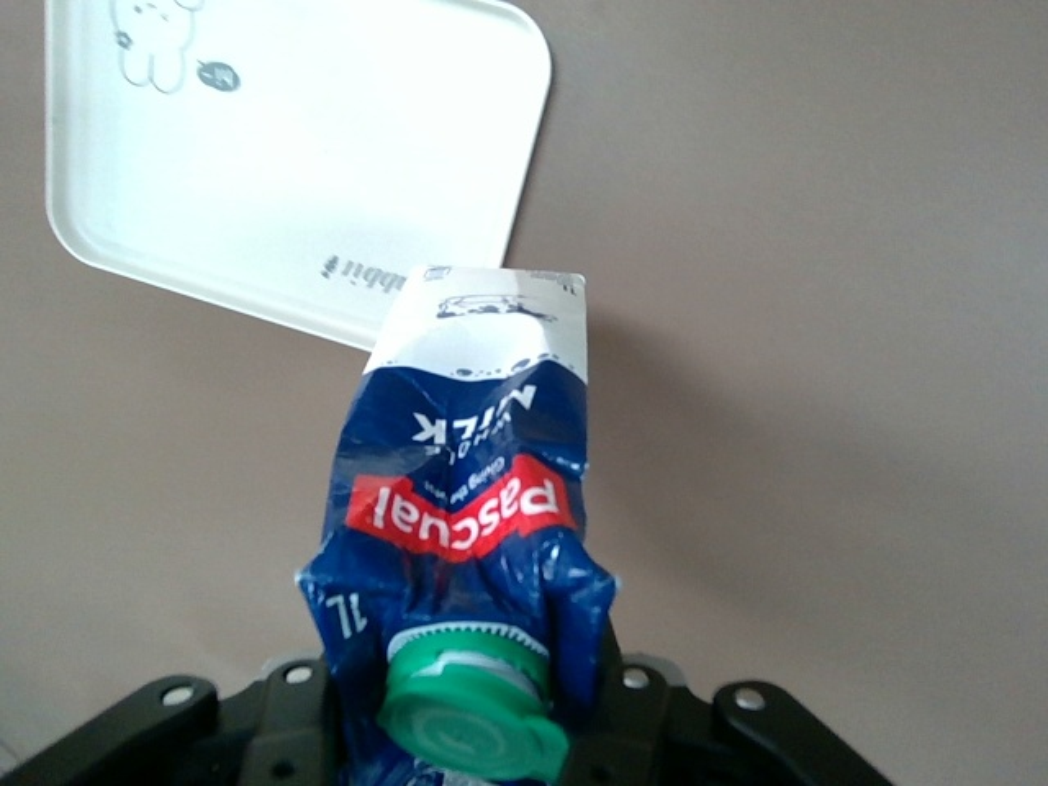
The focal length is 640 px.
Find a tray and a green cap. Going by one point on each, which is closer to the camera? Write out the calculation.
Tray: at (264, 159), depth ≈ 40.8 cm
Green cap: at (467, 691), depth ≈ 9.7 cm
Compare the depths: 9.7 < 40.8
Answer: green cap
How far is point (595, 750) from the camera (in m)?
0.091
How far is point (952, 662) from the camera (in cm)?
45.2
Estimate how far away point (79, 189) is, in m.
0.432
